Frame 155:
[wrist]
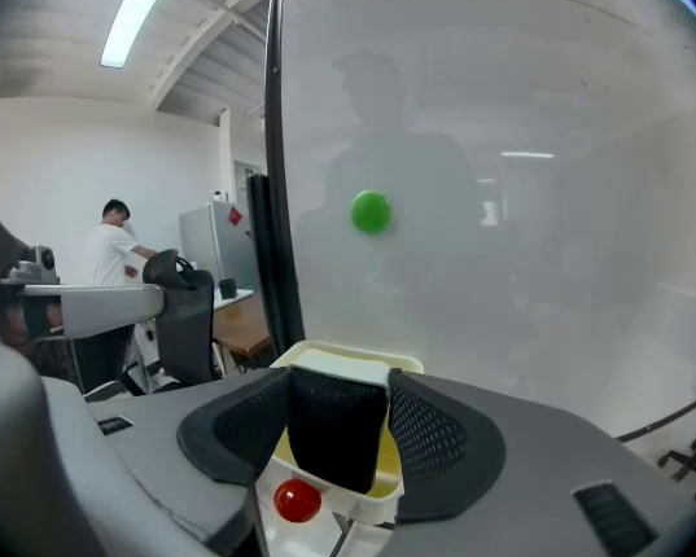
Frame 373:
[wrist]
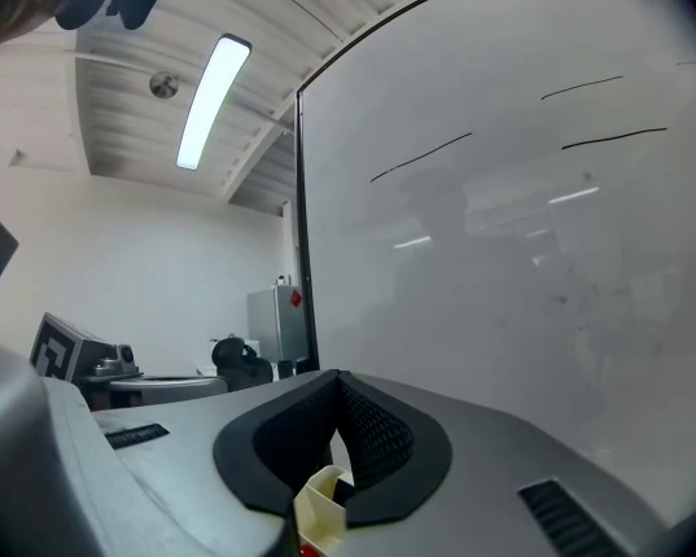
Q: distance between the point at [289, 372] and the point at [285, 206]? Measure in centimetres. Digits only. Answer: 275.1
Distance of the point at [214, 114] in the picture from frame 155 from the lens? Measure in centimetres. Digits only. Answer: 195.4
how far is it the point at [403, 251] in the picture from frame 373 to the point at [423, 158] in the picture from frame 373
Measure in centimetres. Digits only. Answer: 11.2
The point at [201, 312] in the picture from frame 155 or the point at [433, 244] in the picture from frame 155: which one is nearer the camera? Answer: point at [433, 244] in the picture from frame 155
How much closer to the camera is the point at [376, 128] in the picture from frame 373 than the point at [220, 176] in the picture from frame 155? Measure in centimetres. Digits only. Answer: 198.7
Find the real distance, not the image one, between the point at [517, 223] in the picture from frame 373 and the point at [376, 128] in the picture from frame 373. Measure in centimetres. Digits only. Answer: 22.3
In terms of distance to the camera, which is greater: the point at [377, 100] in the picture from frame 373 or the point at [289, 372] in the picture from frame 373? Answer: point at [289, 372] in the picture from frame 373
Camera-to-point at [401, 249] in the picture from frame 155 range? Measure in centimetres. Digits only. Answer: 15.2
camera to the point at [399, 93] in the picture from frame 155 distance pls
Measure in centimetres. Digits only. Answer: 11.8
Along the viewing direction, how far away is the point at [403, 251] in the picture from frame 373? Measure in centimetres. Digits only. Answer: 21.2
